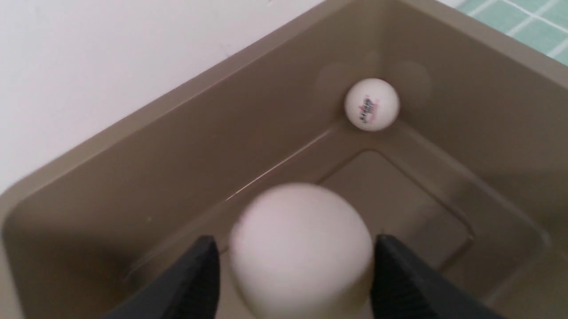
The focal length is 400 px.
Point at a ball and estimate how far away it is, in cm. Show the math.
Position in the image: (371, 99)
Edges: (345, 105), (399, 105)
Size in pixels = 399 − 345 = 54 px
True size ≈ 4.2 cm
Depth = focal length × true size / size in pixels = 400 × 4.2 / 54 = 31.1 cm
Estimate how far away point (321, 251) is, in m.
0.11
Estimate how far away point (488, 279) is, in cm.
25.8
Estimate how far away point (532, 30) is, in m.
0.41
